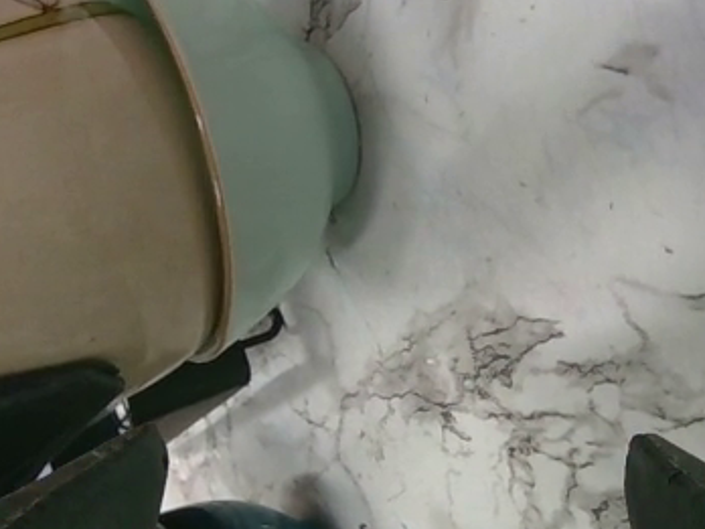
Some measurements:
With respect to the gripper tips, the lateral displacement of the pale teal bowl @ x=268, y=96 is 3.2 cm to the left.
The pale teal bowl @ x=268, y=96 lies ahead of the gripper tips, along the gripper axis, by 9.5 cm.
